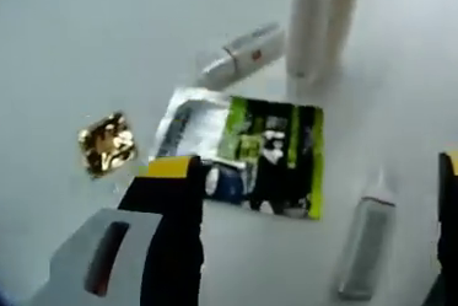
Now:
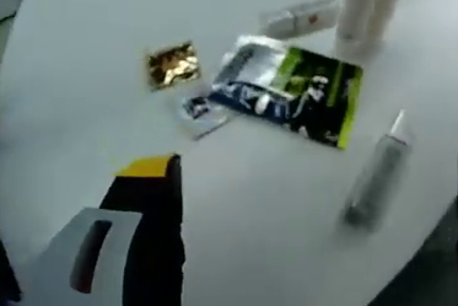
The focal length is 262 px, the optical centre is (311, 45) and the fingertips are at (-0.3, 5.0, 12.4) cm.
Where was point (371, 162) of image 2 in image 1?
[354, 233]
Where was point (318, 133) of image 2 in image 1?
[283, 206]
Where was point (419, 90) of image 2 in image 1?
[390, 123]
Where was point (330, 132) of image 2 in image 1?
[293, 201]
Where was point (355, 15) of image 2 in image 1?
[305, 44]
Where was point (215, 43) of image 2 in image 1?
[149, 107]
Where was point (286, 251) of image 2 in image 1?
out of view
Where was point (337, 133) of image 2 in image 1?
[305, 201]
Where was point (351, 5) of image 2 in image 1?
[299, 32]
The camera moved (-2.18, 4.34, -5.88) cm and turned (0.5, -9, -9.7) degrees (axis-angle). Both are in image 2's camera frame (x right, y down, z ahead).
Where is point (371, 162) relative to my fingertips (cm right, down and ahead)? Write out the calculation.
Same point in image 1: (354, 233)
Lens distortion: too large to triangulate
Depth ≈ 20.1 cm
Right of the camera ≈ 5.1 cm
Down from the camera ≈ 9.9 cm
Offset = (right, down, depth) - fingertips = (5.1, 9.9, 20.1) - (-0.3, 5.0, 12.4) = (5.4, 4.9, 7.7) cm
Between the fingers? no
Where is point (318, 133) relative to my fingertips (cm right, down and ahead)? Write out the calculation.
Same point in image 1: (283, 206)
Lens distortion: too large to triangulate
Depth ≈ 24.3 cm
Right of the camera ≈ 0.7 cm
Down from the camera ≈ 8.5 cm
Offset = (right, down, depth) - fingertips = (0.7, 8.5, 24.3) - (-0.3, 5.0, 12.4) = (1.0, 3.5, 11.9) cm
Between the fingers? no
